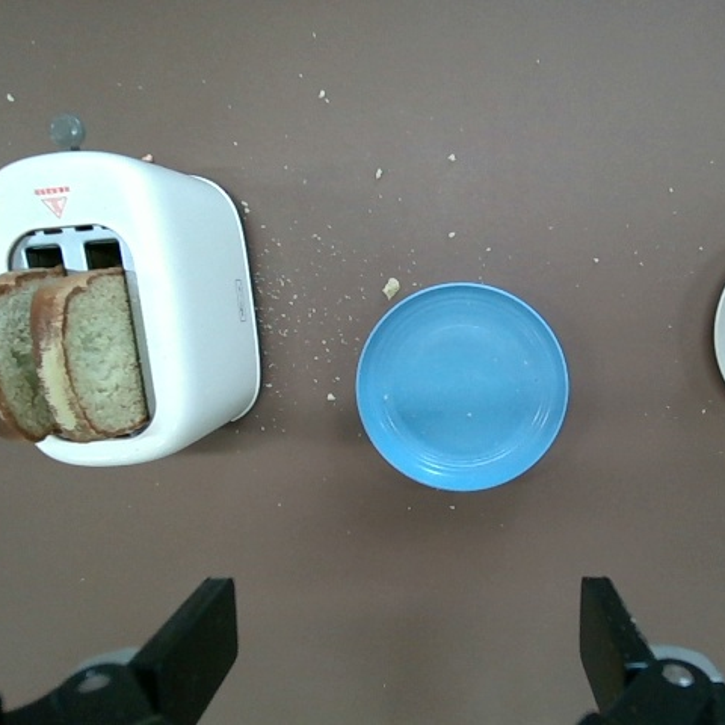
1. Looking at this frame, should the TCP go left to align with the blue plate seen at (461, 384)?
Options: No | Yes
No
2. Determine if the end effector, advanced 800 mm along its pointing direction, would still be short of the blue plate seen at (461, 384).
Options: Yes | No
No
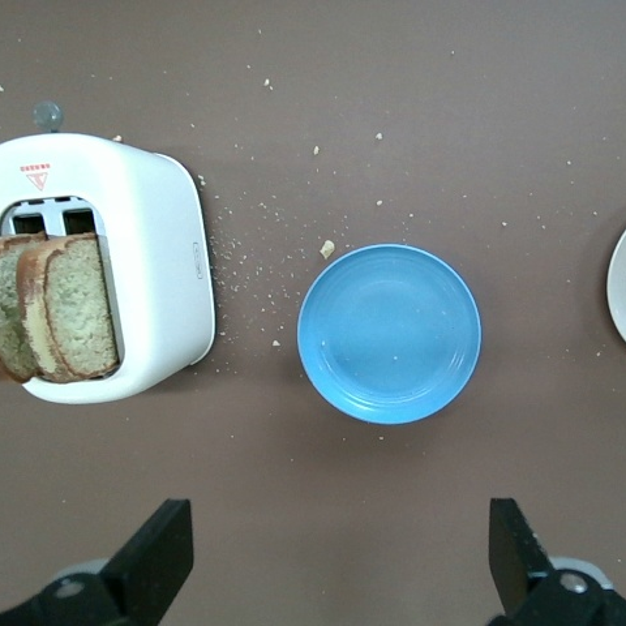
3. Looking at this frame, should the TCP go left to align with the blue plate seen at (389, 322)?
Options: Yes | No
No
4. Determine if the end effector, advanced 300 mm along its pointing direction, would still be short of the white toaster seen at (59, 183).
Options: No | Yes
No
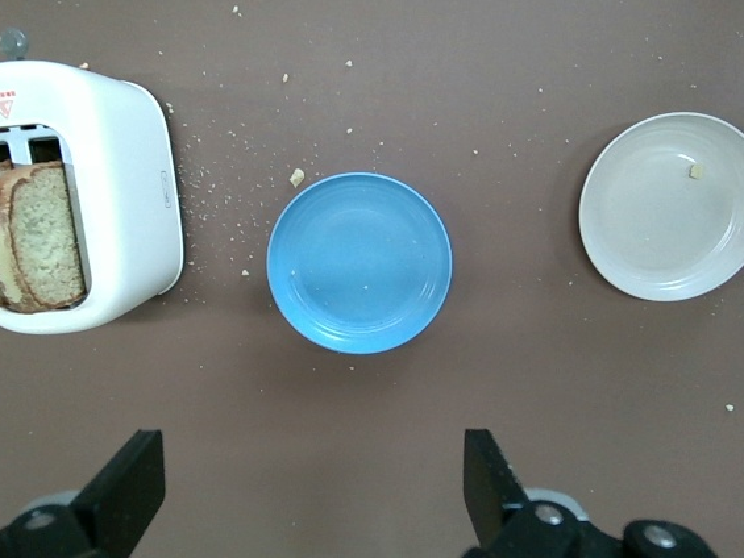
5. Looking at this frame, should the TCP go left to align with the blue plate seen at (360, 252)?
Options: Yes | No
No
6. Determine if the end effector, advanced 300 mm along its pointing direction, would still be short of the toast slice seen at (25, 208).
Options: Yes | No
No
